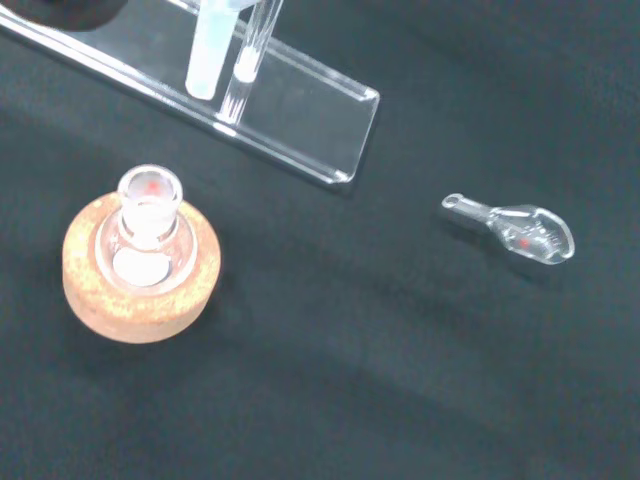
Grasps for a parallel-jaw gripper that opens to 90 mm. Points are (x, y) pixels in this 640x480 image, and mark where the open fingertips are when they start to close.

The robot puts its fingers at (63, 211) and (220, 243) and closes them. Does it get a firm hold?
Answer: Yes

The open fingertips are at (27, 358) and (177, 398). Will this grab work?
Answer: No

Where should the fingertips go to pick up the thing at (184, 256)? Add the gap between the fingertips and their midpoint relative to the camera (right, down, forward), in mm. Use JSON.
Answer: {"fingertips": [[69, 194], [221, 231]], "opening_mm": 74, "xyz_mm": [-87, -13, 305]}

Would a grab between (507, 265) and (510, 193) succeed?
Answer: Yes

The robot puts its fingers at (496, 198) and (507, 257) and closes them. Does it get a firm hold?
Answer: Yes

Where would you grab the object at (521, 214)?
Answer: [[514, 204], [515, 259]]

